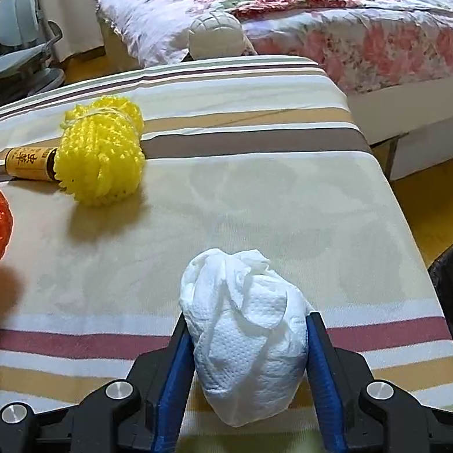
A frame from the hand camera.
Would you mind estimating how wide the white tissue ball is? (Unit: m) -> 0.036
